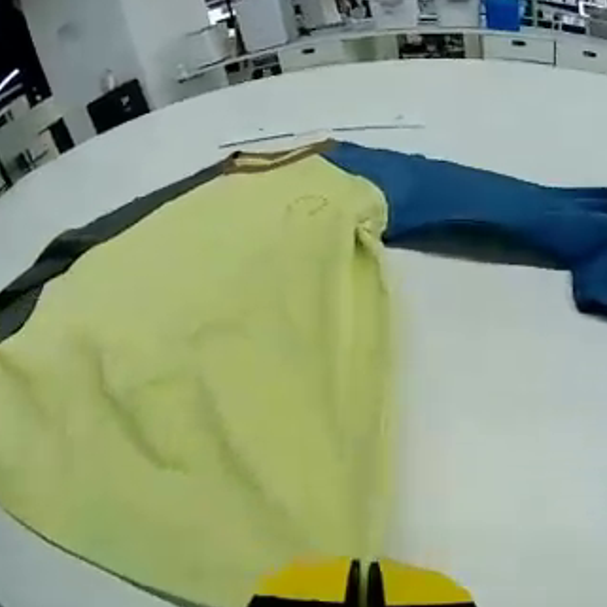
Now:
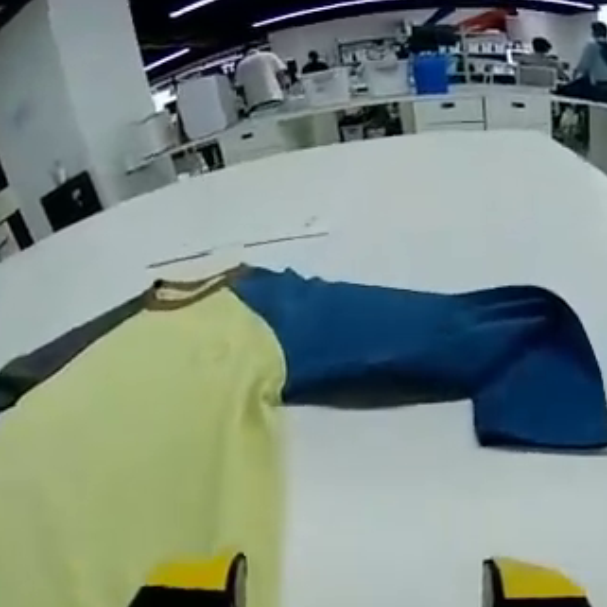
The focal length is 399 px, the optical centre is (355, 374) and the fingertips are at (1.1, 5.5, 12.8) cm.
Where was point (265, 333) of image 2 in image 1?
[366, 187]
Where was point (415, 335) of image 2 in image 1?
[516, 210]
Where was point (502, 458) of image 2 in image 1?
[598, 325]
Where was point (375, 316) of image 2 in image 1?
[477, 190]
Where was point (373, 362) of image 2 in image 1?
[476, 224]
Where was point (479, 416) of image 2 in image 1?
[577, 286]
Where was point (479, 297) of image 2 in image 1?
[579, 192]
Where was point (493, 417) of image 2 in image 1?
[592, 288]
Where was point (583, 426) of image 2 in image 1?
out of view
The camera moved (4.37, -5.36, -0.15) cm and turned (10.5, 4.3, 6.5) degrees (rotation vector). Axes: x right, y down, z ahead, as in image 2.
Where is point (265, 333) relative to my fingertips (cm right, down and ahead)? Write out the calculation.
Same point in image 1: (366, 187)
Lens distortion: too large to triangulate
Estimated depth ≈ 32.3 cm
Right of the camera = (x - centre x) × depth / focal length = (265 - 355) × 32.3 / 399 = -7.3 cm
Down from the camera = (y - centre y) × depth / focal length = (333 - 374) × 32.3 / 399 = -3.3 cm
Offset = (right, down, depth) - fingertips = (-7.3, -3.3, 32.3) - (1.1, 5.5, 12.8) = (-8.4, -8.8, 19.5) cm
If I closed now, would that point be between the fingertips? no
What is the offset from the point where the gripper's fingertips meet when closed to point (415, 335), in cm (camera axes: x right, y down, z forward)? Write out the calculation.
Same point in image 1: (516, 210)
Lens distortion: too large to triangulate
Estimated depth ≈ 27.9 cm
Right of the camera = (x - centre x) × depth / focal length = (415 - 355) × 27.9 / 399 = 4.2 cm
Down from the camera = (y - centre y) × depth / focal length = (335 - 374) × 27.9 / 399 = -2.7 cm
Offset = (right, down, depth) - fingertips = (4.2, -2.7, 27.9) - (1.1, 5.5, 12.8) = (3.1, -8.2, 15.1) cm
If I closed now, would that point be between the fingertips? no
